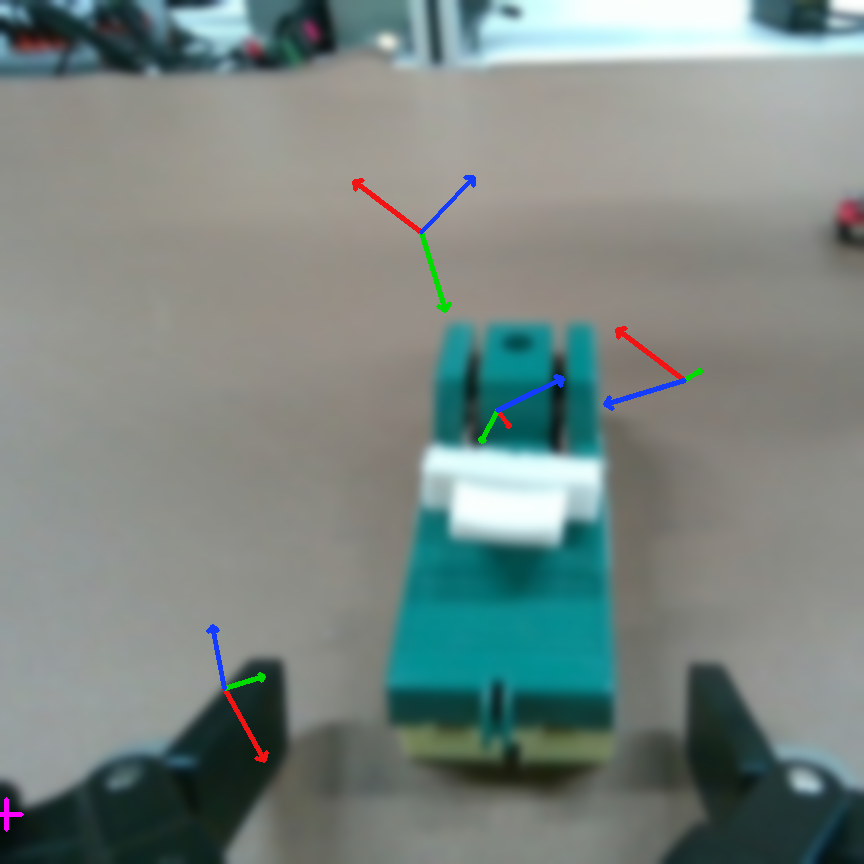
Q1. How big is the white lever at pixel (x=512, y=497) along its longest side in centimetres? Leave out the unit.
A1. 4.1

